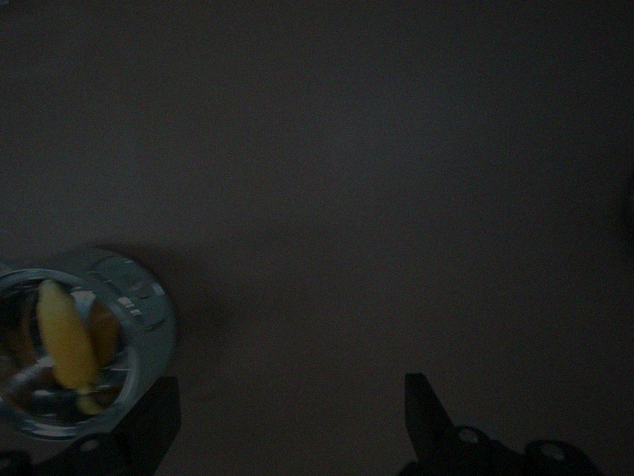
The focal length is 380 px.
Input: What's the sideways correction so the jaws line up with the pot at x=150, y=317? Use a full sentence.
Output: The left-right offset of the pot at x=150, y=317 with respect to the end effector is 8.5 inches to the left.
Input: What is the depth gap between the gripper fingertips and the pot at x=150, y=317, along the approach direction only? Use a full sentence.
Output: The remaining forward travel before the fingers are even with the pot at x=150, y=317 is 13.7 inches.
